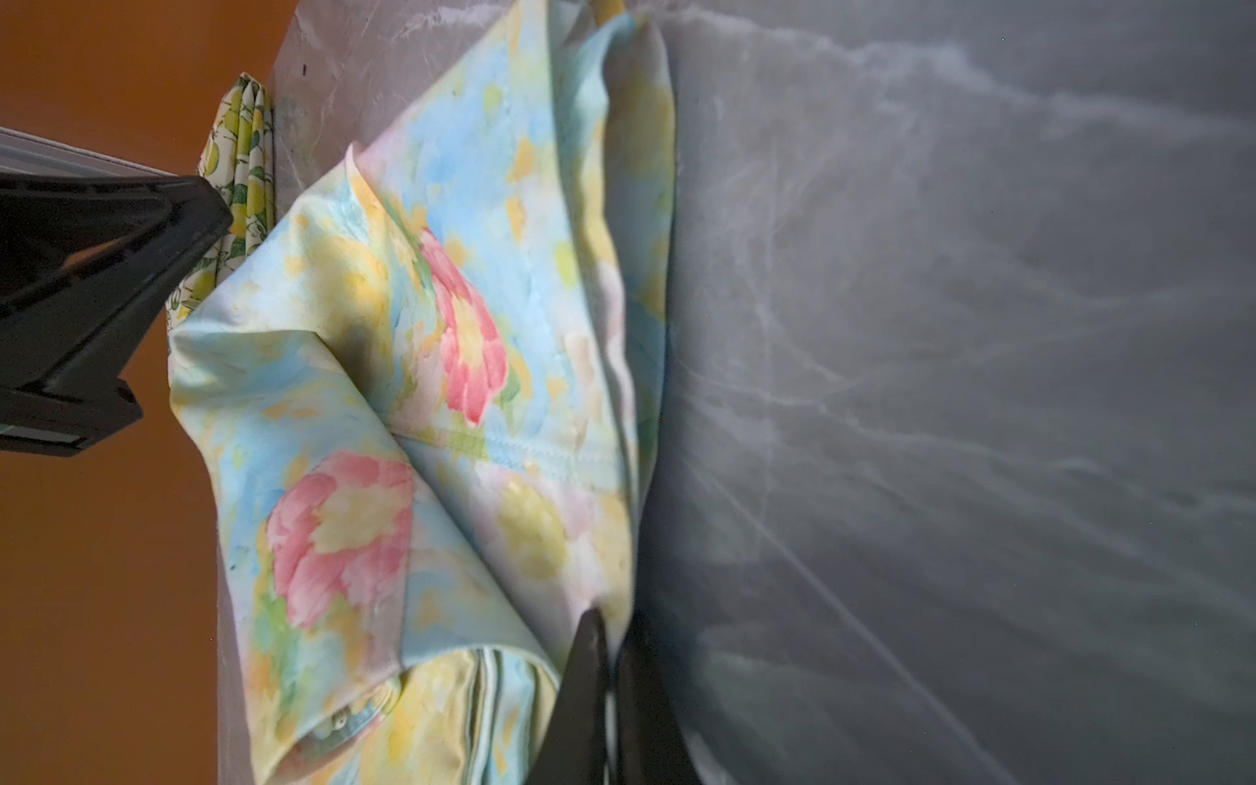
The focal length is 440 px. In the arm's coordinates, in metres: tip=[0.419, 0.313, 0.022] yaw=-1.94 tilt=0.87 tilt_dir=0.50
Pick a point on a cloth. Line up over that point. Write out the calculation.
Cloth: pixel (416, 371)
Going straight down, the gripper lands at: (630, 619)
Error right in the picture ≈ -0.075 m
Error up in the picture ≈ 0.055 m
Picture right, in the arm's axes = (cos(yaw), sin(yaw)) = (cos(-1.94), sin(-1.94)) = (-0.361, -0.933)
Picture up, in the arm's axes = (-sin(yaw), cos(yaw)) = (0.933, -0.361)
Move = error right × picture right + error up × picture up = -0.075 × (-0.361, -0.933) + 0.055 × (0.933, -0.361) = (0.078, 0.050) m
New position = tip + move = (0.419, 0.313) + (0.078, 0.050) = (0.497, 0.363) m
Distance to move = √(0.078² + 0.050²) = 0.093 m
Lined up to begin with (within 0.02 m)? 0.093 ≥ 0.02, so no
